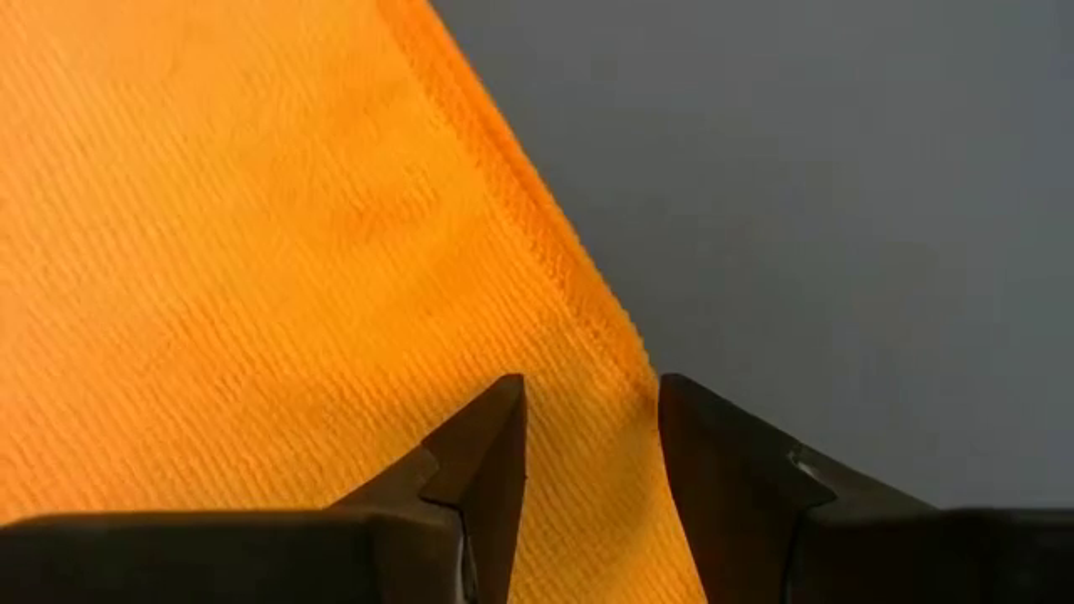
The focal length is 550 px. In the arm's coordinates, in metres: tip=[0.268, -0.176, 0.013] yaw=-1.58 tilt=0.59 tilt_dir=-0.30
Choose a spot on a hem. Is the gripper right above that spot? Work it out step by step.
Hem: at (579, 289)
Going straight down, the gripper lands at: (583, 402)
Error right in the image ≈ -0.001 m
Error up in the image ≈ 0.025 m
Image right, in the arm's axes = (cos(yaw), sin(yaw)) = (cos(-1.58), sin(-1.58)) = (-0.009, -1.000)
Image up, in the arm's axes = (-sin(yaw), cos(yaw)) = (1.000, -0.009)
Move = error right × image right + error up × image up = -0.001 × (-0.009, -1.000) + 0.025 × (1.000, -0.009) = (0.025, 0.001) m
Target = tip + move = (0.268, -0.176) + (0.025, 0.001) = (0.293, -0.175) m
Distance to move = √(0.025² + 0.001²) = 0.025 m
Lined up (within 0.02 m)? 0.025 ≥ 0.02, so no
